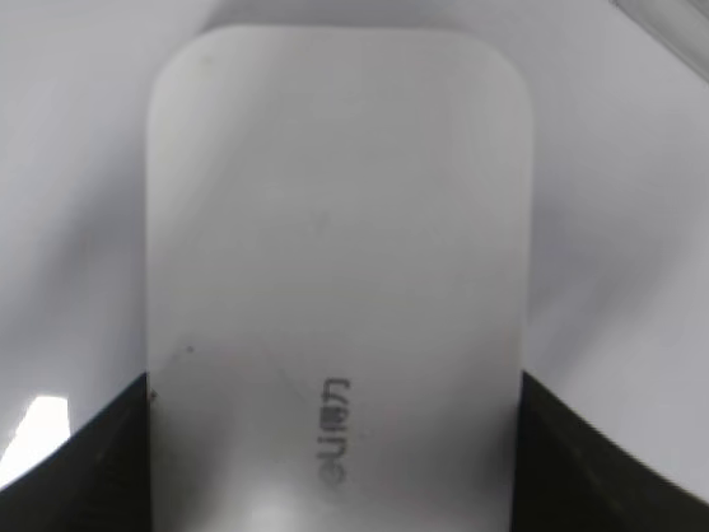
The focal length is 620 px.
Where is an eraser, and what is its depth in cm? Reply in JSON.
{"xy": [334, 330], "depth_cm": 10.1}
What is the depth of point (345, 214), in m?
0.100
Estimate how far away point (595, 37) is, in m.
0.145
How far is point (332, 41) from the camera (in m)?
0.100
